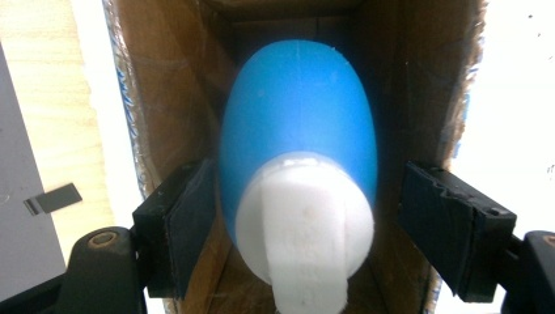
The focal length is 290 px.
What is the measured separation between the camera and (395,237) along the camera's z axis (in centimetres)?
10.5

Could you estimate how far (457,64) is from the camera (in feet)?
0.268

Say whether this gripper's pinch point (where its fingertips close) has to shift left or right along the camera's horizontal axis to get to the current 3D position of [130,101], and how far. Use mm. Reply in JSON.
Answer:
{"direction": "left", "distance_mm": 55}

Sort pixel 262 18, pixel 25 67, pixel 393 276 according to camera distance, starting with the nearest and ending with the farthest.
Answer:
pixel 393 276 → pixel 262 18 → pixel 25 67

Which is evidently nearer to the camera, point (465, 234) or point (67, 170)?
point (465, 234)

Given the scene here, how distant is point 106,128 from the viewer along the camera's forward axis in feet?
0.876

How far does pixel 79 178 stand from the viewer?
0.289 metres

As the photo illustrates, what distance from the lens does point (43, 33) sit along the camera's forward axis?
9.87 inches

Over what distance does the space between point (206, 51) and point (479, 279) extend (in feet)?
0.482

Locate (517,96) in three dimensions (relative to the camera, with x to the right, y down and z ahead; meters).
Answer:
(0.207, -0.053, 0.243)

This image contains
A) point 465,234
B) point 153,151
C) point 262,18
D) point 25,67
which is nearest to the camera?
point 465,234

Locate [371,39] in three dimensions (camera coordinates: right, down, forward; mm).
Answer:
(52, -66, 158)

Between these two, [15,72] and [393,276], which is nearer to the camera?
[393,276]

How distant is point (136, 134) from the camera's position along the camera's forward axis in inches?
3.50

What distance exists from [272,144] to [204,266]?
0.089 metres

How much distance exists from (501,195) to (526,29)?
0.146m

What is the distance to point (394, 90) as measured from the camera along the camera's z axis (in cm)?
12.5

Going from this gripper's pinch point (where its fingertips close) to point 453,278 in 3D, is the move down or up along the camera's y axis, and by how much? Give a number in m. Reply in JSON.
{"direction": "down", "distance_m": 0.023}

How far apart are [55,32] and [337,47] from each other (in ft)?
0.809

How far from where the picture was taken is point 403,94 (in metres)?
0.116

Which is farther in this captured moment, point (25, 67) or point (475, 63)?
point (25, 67)

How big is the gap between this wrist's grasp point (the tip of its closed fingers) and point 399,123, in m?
0.048

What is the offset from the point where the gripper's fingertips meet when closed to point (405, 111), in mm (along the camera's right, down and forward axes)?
(42, -26, 1)

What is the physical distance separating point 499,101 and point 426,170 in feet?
0.755

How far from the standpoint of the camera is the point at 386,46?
0.445 ft

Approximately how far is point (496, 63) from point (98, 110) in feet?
1.158

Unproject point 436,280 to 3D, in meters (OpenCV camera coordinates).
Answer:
(0.047, 0.037, 0.084)
